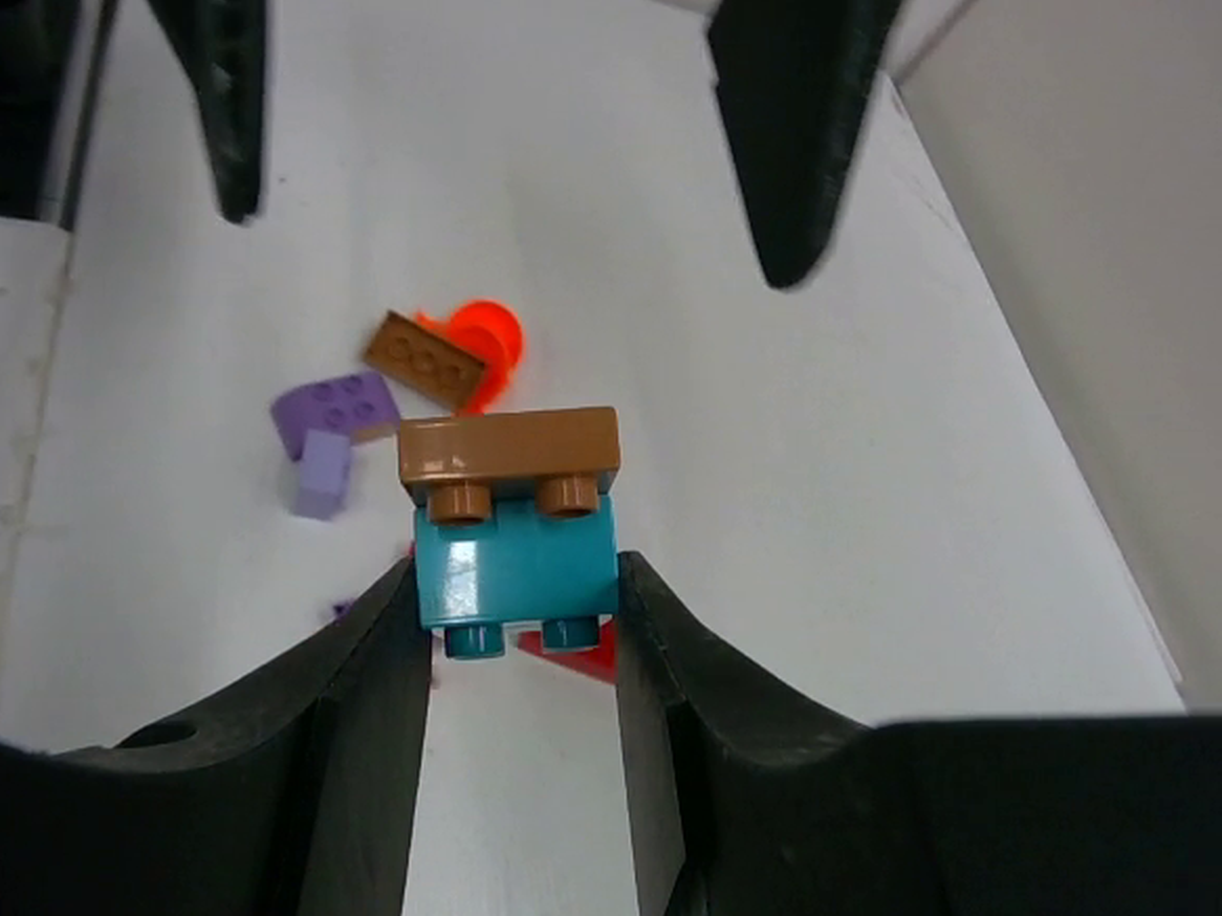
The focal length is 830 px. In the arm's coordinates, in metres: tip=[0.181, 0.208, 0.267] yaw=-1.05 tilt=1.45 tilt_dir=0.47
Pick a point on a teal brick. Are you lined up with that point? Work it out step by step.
Teal brick: pixel (516, 556)
Where the gripper would land if lowered straight down: (526, 576)
Error right in the picture: about -0.008 m
Error up in the picture: about -0.006 m, ignoring height (the point only appears above the landing spot because of the viewpoint)
Picture right, in the arm's axes = (cos(yaw), sin(yaw)) = (cos(-1.05), sin(-1.05)) = (0.498, -0.867)
Picture up, in the arm's axes = (-sin(yaw), cos(yaw)) = (0.867, 0.498)
Move = error right * picture right + error up * picture up = -0.008 * (0.498, -0.867) + (-0.006) * (0.867, 0.498) = (-0.009, 0.004) m
New position = tip + move = (0.181, 0.208) + (-0.009, 0.004) = (0.172, 0.212) m
Distance to move = sqrt((-0.009)^2 + 0.004^2) = 0.010 m
Lined up (within 0.02 m)? 0.010 < 0.02, so yes
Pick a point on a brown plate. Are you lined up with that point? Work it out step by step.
Brown plate: pixel (510, 449)
Where the gripper would land if lowered straight down: (526, 576)
Error right in the picture: about -0.016 m
Error up in the picture: about 0.002 m
Picture right, in the arm's axes = (cos(yaw), sin(yaw)) = (cos(-1.05), sin(-1.05)) = (0.498, -0.867)
Picture up, in the arm's axes = (-sin(yaw), cos(yaw)) = (0.867, 0.498)
Move = error right * picture right + error up * picture up = -0.016 * (0.498, -0.867) + 0.002 * (0.867, 0.498) = (-0.006, 0.015) m
New position = tip + move = (0.181, 0.208) + (-0.006, 0.015) = (0.175, 0.223) m
Distance to move = sqrt((-0.006)^2 + 0.015^2) = 0.016 m
Lined up (within 0.02 m)? 0.016 < 0.02, so yes
